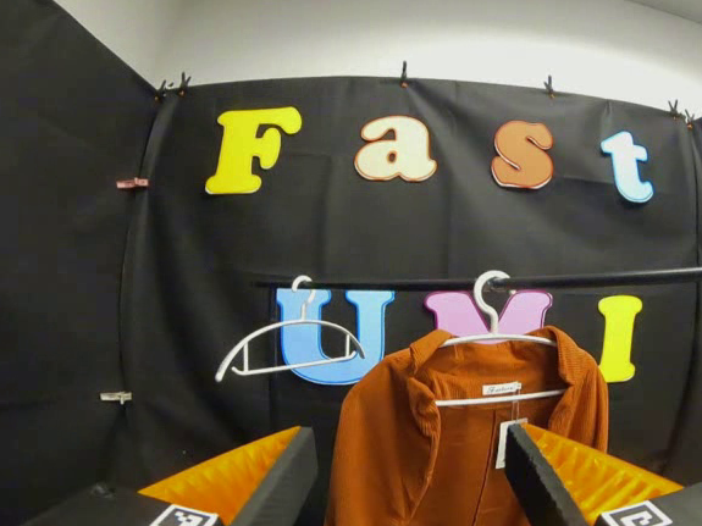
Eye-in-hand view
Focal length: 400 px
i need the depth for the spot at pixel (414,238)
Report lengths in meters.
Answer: 1.102 meters
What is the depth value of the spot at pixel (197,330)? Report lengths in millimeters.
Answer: 1106 millimeters
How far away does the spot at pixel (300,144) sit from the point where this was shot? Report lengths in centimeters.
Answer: 117.6 centimeters
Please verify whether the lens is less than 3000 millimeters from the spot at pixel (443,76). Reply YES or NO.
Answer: YES
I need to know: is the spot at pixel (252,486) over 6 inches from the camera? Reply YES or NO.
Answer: NO
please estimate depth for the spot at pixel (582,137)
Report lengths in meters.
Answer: 1.069 meters
